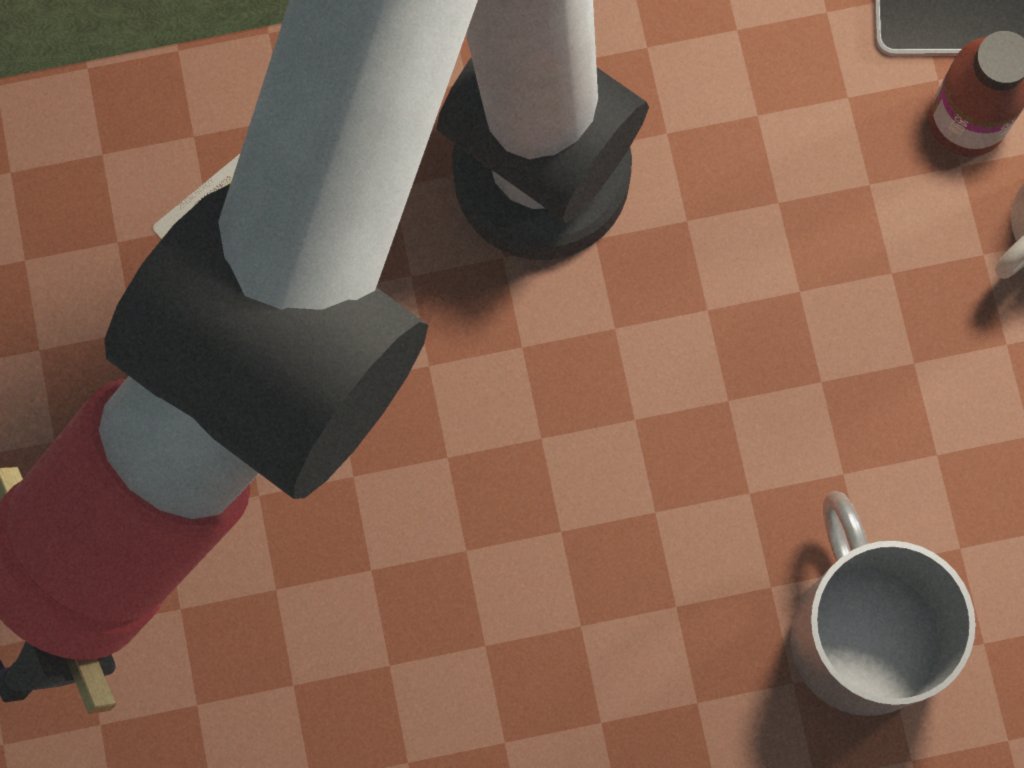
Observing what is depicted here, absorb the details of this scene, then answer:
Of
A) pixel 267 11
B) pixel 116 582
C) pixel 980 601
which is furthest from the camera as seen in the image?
pixel 267 11

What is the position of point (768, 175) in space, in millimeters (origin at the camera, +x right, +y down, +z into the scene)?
(151, -123, 1292)

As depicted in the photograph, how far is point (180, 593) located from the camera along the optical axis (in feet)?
4.079

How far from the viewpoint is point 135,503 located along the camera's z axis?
0.802 m

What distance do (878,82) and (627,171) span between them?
0.168 meters

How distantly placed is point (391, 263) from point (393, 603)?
7.85 inches

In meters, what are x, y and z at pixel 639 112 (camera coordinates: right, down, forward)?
(0.068, -0.146, 1.174)

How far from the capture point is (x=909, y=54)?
1.302 m

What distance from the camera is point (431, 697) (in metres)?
1.230

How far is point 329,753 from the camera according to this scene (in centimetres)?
122.4

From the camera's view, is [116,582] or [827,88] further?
[827,88]

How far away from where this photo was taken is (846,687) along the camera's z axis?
3.721ft

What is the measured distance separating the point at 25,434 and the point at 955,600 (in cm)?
53.3

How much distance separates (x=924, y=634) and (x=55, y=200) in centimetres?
56.3

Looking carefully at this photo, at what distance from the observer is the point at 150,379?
77.4 cm

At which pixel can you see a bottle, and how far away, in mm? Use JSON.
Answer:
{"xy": [980, 95], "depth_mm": 1215}

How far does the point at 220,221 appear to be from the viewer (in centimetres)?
76.3

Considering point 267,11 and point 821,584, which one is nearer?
point 821,584
